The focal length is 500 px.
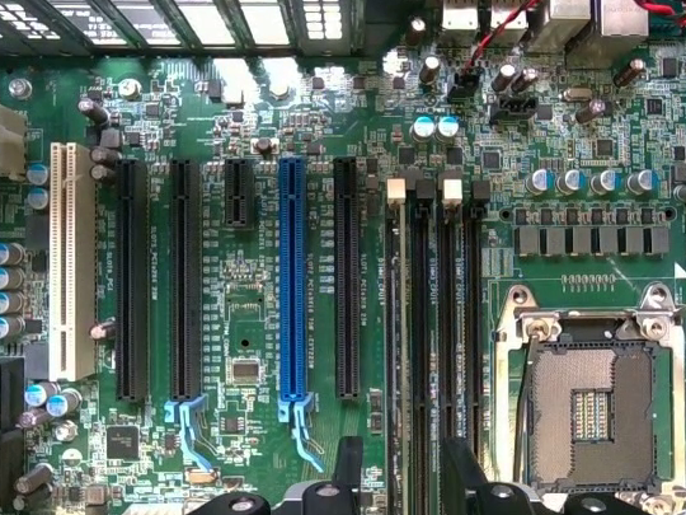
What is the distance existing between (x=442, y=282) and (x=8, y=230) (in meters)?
0.170

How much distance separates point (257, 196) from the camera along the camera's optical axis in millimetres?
199

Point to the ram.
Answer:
(402, 335)

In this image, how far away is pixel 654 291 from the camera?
0.193 m

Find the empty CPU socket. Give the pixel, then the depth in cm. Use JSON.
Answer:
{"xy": [590, 399], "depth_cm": 19.1}

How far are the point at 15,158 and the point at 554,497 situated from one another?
24.4cm

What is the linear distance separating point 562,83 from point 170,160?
0.514ft

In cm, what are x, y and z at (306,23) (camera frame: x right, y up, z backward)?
(-1.3, 8.2, -17.5)

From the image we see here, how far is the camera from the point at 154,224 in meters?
0.198

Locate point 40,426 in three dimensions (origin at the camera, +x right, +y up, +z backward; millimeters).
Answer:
(-117, -65, -195)

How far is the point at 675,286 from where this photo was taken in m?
0.193

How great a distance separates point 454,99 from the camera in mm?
198

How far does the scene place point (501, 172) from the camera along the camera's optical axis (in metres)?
0.196

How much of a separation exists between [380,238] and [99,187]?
0.363ft

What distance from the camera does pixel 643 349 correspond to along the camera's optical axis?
190 mm

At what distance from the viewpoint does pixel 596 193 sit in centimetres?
19.5
